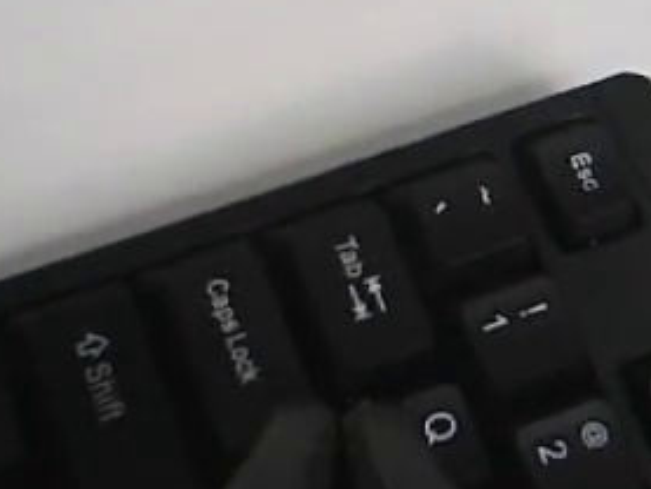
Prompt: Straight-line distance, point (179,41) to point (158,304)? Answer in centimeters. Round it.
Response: 5 cm

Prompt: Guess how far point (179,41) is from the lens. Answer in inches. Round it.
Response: Around 8 in.

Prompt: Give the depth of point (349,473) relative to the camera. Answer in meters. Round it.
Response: Looks like 0.10 m.

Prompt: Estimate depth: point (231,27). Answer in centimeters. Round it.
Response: Approximately 20 cm.

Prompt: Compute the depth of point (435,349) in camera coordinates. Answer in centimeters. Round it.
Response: The camera is 16 cm from point (435,349).

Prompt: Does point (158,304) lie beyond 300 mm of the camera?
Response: no

